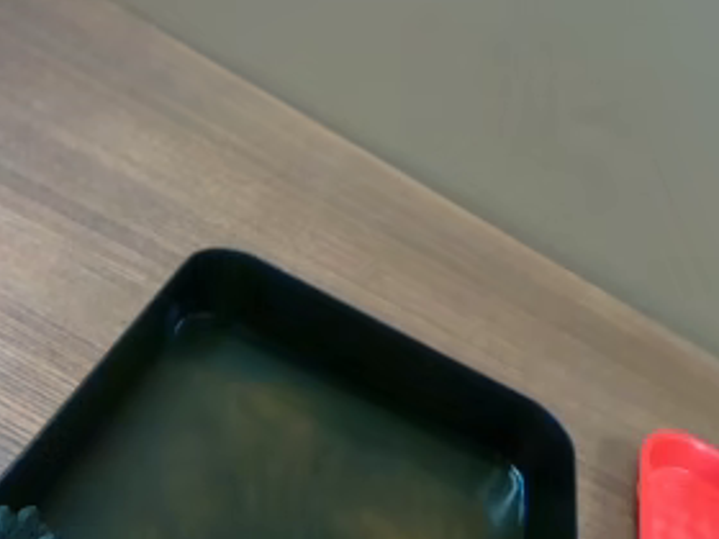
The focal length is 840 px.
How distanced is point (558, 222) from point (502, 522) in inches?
12.10

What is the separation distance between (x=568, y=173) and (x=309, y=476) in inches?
13.67

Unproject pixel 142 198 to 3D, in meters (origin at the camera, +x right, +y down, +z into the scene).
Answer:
(-0.109, -0.036, 0.449)

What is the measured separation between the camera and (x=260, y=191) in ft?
1.673

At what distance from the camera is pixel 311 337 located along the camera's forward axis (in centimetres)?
37.6

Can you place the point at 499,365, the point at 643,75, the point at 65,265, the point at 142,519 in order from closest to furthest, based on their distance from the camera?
the point at 142,519 < the point at 65,265 < the point at 499,365 < the point at 643,75

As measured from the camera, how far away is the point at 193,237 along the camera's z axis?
441mm

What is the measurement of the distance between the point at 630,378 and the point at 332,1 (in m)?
0.330

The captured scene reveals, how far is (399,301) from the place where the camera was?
0.478 meters

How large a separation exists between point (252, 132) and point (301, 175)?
1.91 inches

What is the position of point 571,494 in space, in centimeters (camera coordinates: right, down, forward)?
(8.9, 9.4, 34.0)

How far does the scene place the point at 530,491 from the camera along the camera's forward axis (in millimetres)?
371

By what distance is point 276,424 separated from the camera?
35.3cm

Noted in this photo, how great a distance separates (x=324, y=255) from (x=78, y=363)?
172 mm

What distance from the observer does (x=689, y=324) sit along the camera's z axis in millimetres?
621

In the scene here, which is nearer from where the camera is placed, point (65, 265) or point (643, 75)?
point (65, 265)

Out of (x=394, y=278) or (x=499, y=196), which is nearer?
(x=394, y=278)

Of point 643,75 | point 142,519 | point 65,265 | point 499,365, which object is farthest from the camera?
point 643,75

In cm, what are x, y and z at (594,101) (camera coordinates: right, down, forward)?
(16.5, -11.8, 57.0)

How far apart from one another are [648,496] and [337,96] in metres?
0.360

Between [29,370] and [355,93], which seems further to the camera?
[355,93]

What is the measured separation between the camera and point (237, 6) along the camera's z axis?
0.613 m

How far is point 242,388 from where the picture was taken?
362 millimetres
